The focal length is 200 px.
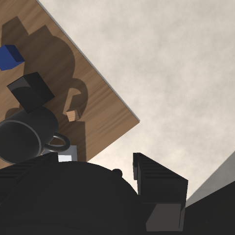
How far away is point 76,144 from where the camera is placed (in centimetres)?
41.4

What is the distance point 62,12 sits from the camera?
0.34 meters

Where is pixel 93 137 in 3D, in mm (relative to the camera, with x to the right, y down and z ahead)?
(-47, 41, 407)

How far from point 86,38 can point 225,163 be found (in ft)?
1.23

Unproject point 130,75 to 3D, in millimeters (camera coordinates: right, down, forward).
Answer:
(24, -77, 365)

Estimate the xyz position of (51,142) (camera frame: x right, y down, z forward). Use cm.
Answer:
(-13.3, 5.1, 41.5)

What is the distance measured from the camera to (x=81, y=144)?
0.41 metres

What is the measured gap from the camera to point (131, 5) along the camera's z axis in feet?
1.08

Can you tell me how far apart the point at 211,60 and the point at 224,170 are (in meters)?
0.24

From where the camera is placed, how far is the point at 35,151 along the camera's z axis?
0.37 meters

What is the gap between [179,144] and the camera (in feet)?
1.33

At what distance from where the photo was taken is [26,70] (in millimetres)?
370

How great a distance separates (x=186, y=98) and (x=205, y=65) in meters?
0.07

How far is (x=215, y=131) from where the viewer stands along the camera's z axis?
0.39m

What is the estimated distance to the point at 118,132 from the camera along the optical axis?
0.40 meters

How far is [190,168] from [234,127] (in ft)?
0.41
